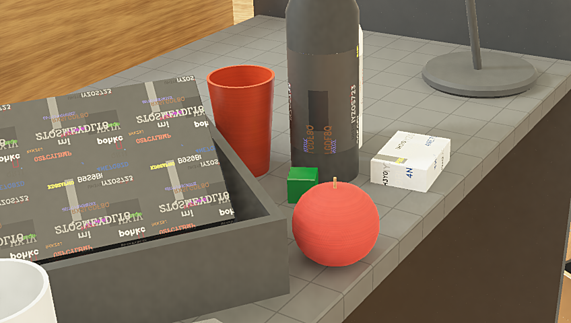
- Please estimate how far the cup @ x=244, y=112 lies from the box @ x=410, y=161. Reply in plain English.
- I get 7.3 in.
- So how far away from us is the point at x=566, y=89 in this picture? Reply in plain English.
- 46.4 in.
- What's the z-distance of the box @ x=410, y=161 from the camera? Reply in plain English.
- About 34.2 in.
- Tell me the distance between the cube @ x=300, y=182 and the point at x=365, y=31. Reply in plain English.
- They're about 24.7 in apart.
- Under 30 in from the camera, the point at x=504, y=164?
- No
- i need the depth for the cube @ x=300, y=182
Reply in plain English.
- I'd estimate 33.1 in.
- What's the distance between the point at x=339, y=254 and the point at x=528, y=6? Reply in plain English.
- The distance is about 27.0 in.
